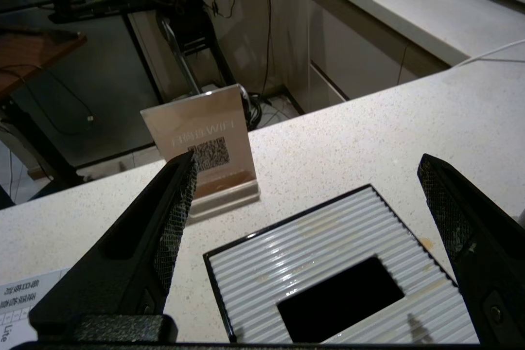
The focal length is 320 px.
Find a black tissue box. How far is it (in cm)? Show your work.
Pixel: (341, 272)
Endpoints: (205, 265), (437, 263)
Apparent size = sqrt((437 - 205)**2 + (265 - 263)**2) = 232 px
Actual size ~ 14.6 cm
Distance from the camera = focal length * actual size / apparent size = 320 * 14.6 / 232 = 20.1 cm
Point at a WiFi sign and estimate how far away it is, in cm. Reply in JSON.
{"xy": [204, 146], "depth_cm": 36.9}
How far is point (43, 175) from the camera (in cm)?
157.4
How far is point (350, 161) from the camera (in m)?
0.458
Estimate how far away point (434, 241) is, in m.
0.363
